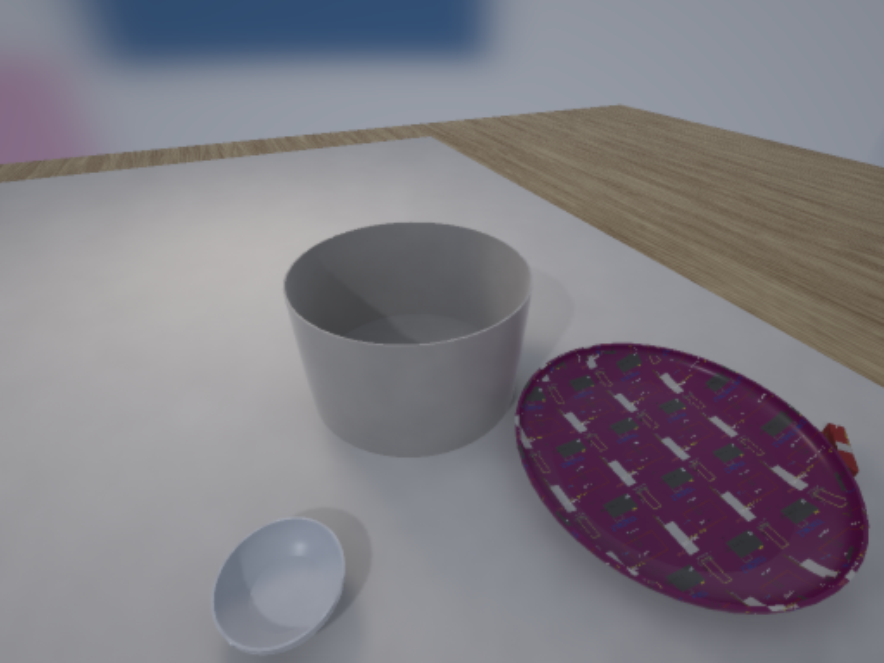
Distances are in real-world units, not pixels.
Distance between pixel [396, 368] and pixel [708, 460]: 0.300 meters
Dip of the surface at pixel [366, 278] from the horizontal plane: 89 deg
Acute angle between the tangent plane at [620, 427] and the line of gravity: 90 deg
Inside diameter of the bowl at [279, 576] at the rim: 0.082 meters
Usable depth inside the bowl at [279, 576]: 0.023 meters
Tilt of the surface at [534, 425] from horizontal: 25 deg
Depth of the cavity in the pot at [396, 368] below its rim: 0.126 meters
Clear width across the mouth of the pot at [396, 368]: 0.226 meters
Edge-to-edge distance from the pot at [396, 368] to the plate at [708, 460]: 0.010 meters
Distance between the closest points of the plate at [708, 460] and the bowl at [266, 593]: 0.153 meters
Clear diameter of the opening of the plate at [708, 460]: 0.270 meters
